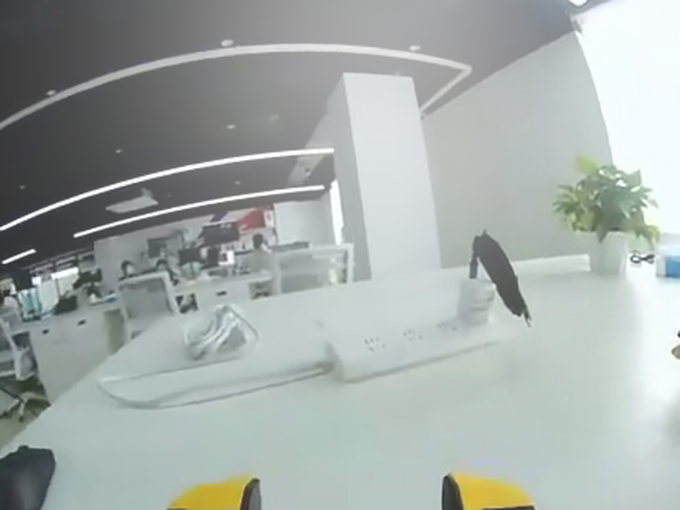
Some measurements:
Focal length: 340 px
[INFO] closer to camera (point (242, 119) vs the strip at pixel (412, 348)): The strip at pixel (412, 348)
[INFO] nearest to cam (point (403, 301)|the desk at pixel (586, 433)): The desk at pixel (586, 433)
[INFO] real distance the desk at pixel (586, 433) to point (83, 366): 2.916 meters
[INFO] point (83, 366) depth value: 2.002 meters
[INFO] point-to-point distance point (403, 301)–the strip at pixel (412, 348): 0.371 meters
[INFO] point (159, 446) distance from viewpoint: 0.221 meters
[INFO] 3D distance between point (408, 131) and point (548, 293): 2.851 meters
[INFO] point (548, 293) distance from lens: 0.608 meters
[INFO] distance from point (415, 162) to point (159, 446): 3.232 meters
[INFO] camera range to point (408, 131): 3.147 meters
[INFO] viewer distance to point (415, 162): 3.155 meters
